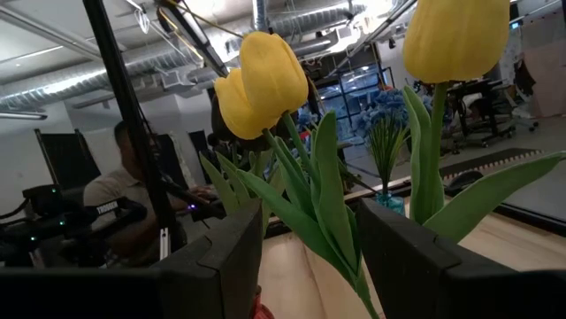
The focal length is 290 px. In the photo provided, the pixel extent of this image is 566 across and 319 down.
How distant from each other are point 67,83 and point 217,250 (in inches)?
195.42

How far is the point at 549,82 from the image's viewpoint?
4.206 m

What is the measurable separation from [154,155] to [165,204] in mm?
132

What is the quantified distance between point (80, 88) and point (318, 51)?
12.770 ft

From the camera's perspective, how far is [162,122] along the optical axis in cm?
510.6

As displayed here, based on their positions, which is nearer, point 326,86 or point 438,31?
point 438,31

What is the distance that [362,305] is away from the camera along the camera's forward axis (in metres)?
0.418

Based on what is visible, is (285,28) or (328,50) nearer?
(285,28)

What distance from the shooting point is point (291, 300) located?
0.474 meters

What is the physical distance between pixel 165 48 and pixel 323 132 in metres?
4.564

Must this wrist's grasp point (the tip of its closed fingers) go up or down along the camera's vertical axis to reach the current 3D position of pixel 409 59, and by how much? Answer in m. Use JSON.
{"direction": "up", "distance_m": 0.060}

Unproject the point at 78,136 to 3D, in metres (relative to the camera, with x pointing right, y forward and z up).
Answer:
(-2.285, 3.137, 0.262)

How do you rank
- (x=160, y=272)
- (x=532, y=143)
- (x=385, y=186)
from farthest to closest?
1. (x=532, y=143)
2. (x=385, y=186)
3. (x=160, y=272)

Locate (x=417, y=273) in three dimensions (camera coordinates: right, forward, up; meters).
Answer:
(0.031, 0.066, -0.026)

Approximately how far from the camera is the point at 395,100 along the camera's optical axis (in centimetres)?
51.6

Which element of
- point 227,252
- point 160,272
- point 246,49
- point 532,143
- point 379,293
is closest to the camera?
point 160,272

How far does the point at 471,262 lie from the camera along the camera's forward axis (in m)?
0.060

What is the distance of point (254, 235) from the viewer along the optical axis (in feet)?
0.285

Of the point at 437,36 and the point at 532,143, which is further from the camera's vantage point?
the point at 532,143

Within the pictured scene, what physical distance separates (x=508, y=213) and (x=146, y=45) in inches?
179.60

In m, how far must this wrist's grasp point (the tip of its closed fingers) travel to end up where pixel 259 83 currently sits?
0.073

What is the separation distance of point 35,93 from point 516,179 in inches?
202.57

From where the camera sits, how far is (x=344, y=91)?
5.409 metres

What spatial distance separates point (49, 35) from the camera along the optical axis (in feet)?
9.895

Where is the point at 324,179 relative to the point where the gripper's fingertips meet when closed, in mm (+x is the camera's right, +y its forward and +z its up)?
(8, 31, 9)

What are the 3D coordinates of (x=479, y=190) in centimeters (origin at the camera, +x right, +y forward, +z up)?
(8.8, 13.0, -1.3)

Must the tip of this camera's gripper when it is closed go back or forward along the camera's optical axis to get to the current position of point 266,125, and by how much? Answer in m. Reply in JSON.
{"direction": "forward", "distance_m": 0.066}
